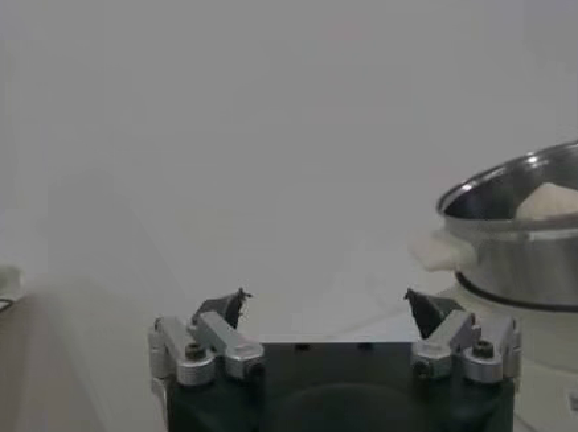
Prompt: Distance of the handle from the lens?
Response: 391 mm

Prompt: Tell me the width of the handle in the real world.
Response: 58 mm

